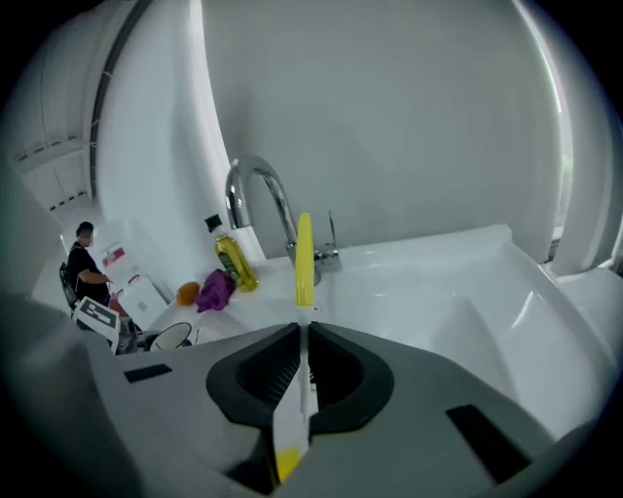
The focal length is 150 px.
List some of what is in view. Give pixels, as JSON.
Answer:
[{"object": "brush", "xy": [304, 262]}]

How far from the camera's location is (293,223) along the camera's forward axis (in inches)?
10.12

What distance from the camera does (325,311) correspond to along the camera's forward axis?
278mm

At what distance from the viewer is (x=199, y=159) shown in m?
0.336

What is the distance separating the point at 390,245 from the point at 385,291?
99 mm

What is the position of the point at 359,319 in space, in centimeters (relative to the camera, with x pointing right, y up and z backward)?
(9.4, -14.0, -26.1)

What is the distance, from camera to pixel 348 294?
0.267 meters

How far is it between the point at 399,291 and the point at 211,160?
1.869ft

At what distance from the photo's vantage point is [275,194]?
22.1cm

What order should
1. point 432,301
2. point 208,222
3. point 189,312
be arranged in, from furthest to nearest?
point 189,312, point 208,222, point 432,301

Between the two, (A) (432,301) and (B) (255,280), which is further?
(B) (255,280)

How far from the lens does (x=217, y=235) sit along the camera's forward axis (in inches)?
11.70

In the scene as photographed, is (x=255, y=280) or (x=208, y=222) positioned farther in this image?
(x=255, y=280)

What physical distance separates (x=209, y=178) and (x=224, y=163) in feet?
0.212

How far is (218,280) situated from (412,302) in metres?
0.480

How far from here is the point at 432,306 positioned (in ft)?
0.701

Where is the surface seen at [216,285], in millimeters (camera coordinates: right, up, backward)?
(-275, -111, -378)

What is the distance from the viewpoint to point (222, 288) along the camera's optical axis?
1.186 ft
